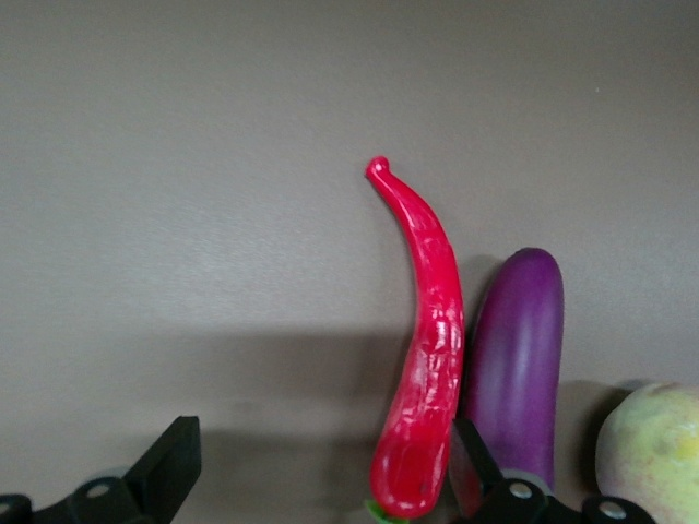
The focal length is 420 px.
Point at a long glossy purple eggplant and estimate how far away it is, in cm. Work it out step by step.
Pixel: (510, 381)
Edges: (505, 469), (519, 251)
Span in pixels = sqrt((519 - 505)^2 + (469 - 251)^2) = 218 px
Actual span: about 9.8 cm
Depth = focal length * actual span / span in pixels = 420 * 9.8 / 218 = 18.9 cm
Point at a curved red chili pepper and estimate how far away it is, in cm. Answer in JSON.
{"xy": [411, 455], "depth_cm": 17.9}
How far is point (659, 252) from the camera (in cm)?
22.8
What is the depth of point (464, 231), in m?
0.21
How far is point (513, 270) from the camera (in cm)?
19.8
